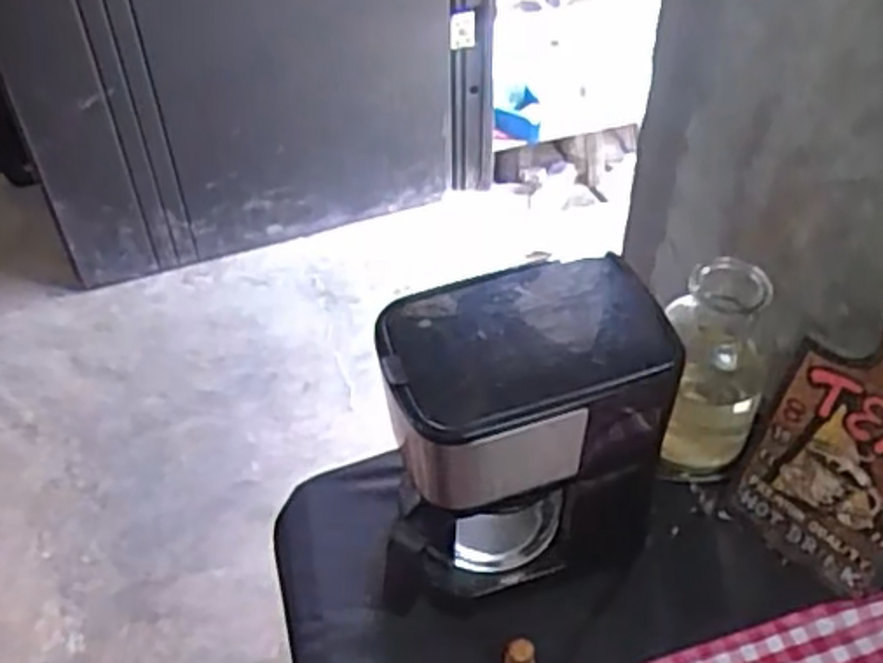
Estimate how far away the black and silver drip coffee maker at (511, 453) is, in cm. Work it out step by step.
Edge pixels: (529, 263), (529, 581)
Real size ≈ 24.9 cm
Size in the image = 581 - 263 = 318 px
Focal length ≈ 970 px
Depth = focal length · real size / size in the image = 970 · 24.9 / 318 = 76.0 cm
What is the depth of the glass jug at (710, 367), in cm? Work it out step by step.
Edge pixels: (719, 258), (714, 475)
Real size ≈ 19.3 cm
Size in the image = √((719 - 714)² + (475 - 258)²) = 217 px
Depth = focal length · real size / size in the image = 970 · 19.3 / 217 = 86.3 cm
